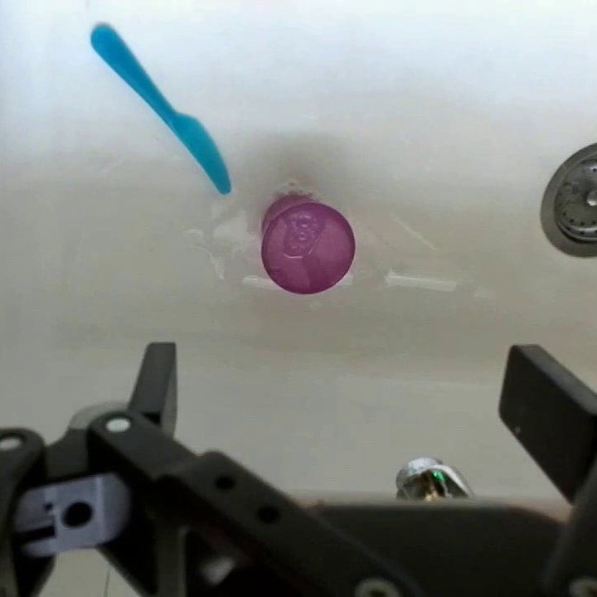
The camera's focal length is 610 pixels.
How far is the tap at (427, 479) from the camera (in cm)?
22.8
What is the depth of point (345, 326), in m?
0.607
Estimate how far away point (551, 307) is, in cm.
61.5
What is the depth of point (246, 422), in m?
0.600
